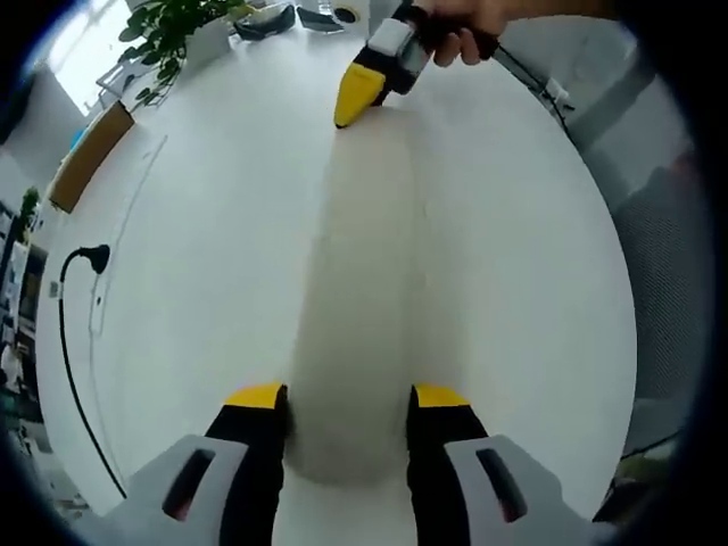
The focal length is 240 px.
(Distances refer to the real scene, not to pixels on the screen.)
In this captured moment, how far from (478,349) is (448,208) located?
0.311 feet

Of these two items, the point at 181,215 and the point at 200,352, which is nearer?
the point at 200,352

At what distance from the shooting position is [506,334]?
0.409 feet

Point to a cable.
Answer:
(64, 331)

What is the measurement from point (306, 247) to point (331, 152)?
0.09m

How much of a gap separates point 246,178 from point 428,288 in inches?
6.54

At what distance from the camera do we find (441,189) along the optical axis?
0.520 feet

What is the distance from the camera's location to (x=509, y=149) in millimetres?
173

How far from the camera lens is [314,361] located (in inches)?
4.56

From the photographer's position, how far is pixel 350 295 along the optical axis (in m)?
0.13

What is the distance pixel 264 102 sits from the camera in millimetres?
216

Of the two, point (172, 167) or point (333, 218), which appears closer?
point (333, 218)

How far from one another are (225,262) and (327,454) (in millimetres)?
137

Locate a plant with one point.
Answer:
[171,29]

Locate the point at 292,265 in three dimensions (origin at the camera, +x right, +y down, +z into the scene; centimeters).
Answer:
(-4.0, -0.6, 14.7)

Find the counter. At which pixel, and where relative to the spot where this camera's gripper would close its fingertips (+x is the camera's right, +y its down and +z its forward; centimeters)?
[205,284], offset (-10.6, -4.3, 2.2)

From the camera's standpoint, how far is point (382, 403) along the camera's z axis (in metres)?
0.10

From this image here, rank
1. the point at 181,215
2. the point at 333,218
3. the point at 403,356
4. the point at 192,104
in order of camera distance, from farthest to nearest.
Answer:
the point at 192,104 → the point at 181,215 → the point at 333,218 → the point at 403,356

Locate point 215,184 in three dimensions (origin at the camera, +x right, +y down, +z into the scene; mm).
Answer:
(-126, -80, 176)

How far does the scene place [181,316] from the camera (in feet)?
0.46

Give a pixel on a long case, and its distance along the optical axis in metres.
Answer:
(358, 307), 0.123 metres
